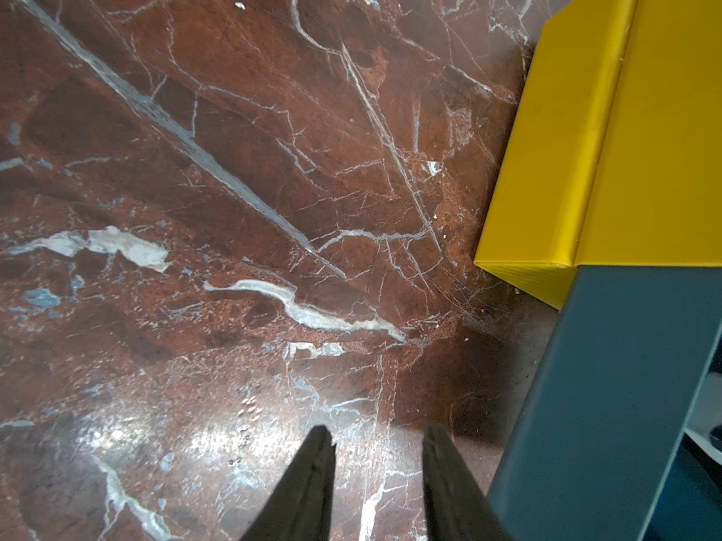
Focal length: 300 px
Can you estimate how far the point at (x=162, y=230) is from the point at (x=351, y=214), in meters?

0.10 m

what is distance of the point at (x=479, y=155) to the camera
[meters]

0.23 m

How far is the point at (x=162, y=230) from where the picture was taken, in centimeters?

15 cm

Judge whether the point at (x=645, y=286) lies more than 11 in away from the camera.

no

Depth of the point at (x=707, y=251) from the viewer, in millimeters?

113 mm

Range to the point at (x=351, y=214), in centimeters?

19 cm

